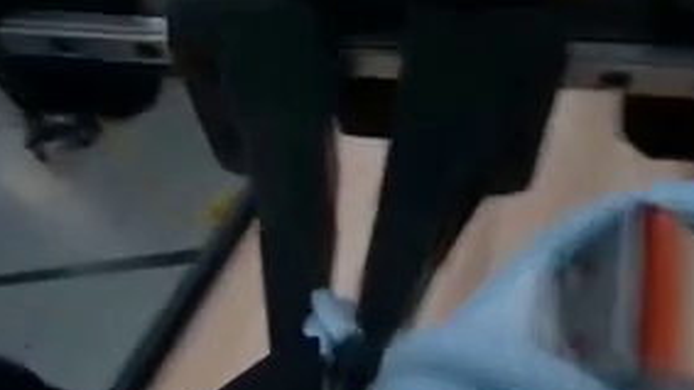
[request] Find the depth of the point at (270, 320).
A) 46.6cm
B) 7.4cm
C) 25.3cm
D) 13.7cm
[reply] D
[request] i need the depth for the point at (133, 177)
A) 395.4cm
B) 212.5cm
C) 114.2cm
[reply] A
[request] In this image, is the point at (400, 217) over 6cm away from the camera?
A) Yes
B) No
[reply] A
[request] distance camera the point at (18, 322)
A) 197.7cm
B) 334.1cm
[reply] B
